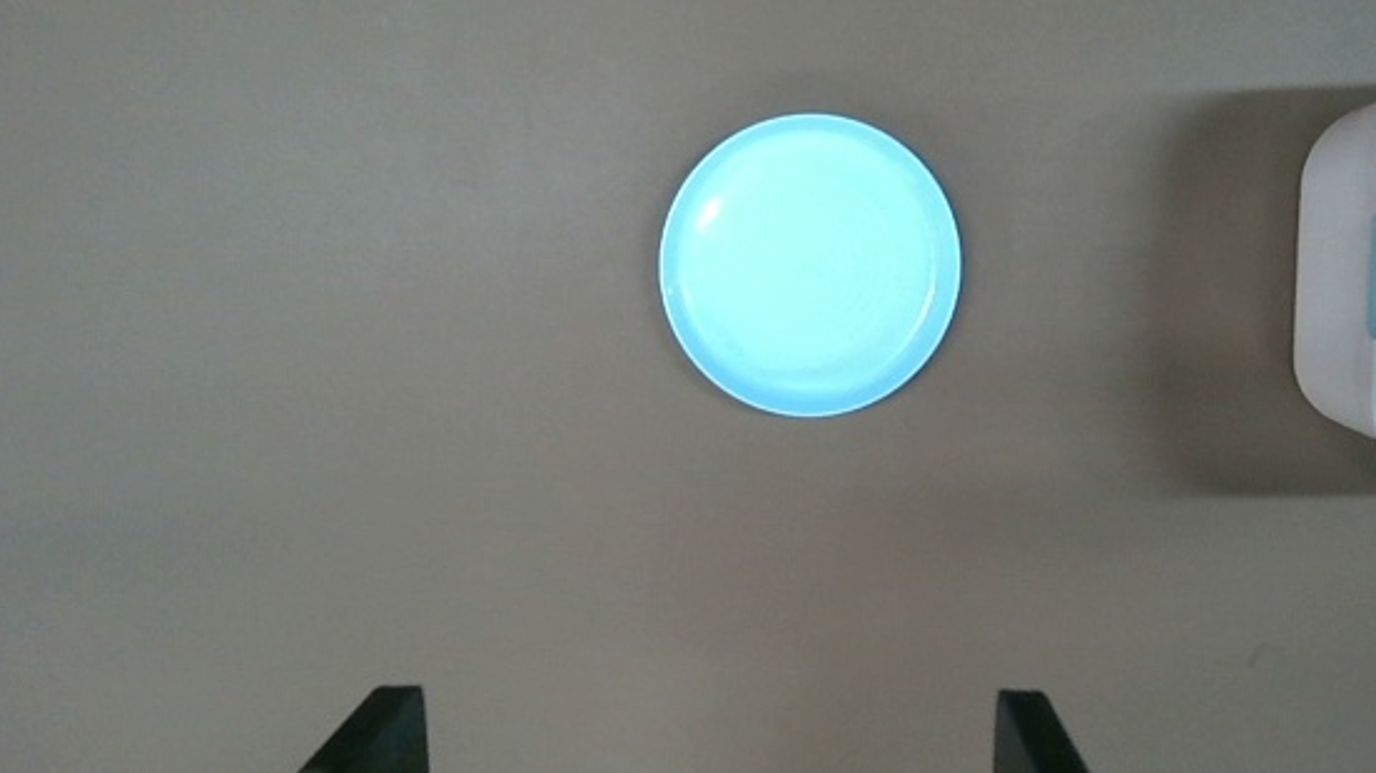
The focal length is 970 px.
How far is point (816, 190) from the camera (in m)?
0.606
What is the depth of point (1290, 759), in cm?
65.3
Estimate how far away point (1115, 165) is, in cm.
60.5
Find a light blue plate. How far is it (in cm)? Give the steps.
Pixel: (808, 268)
Opposite edges: (811, 115), (811, 415)
Apparent span = 415 - 115 = 300 px
Physical span: about 18.6 cm
Distance from the camera = focal length * physical span / apparent span = 970 * 18.6 / 300 = 60.1 cm
